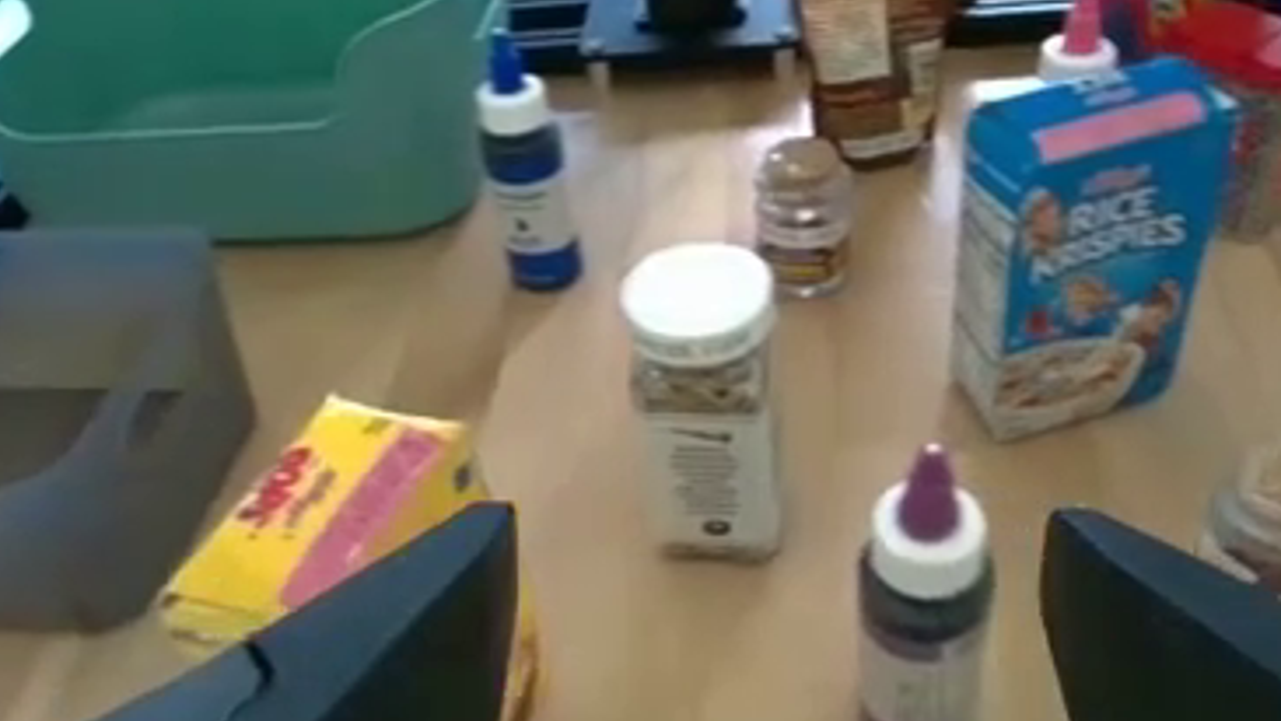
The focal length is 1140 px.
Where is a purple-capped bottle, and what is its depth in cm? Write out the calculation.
Location: (929, 575)
Opposite edges: (862, 609), (988, 609)
Size in pixels = 988 - 862 = 126 px
Real size ≈ 3.1 cm
Distance = focal length * real size / size in pixels = 1140 * 3.1 / 126 = 28.0 cm
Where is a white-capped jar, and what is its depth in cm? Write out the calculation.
Location: (698, 288)
Opposite edges: (633, 407), (773, 400)
Size in pixels = sqrt((773 - 633)^2 + (407 - 400)^2) = 140 px
Real size ≈ 4.3 cm
Distance = focal length * real size / size in pixels = 1140 * 4.3 / 140 = 35.0 cm
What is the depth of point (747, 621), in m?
0.379
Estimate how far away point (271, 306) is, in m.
0.537
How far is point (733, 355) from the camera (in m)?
0.334
